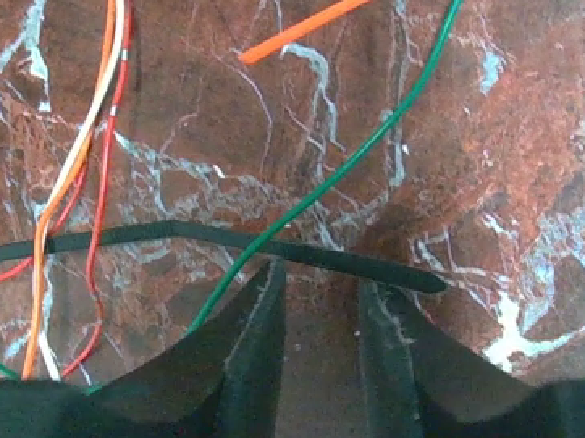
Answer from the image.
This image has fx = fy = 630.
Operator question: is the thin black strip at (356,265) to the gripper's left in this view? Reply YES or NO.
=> NO
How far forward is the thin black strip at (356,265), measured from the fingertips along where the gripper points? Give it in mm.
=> 5 mm
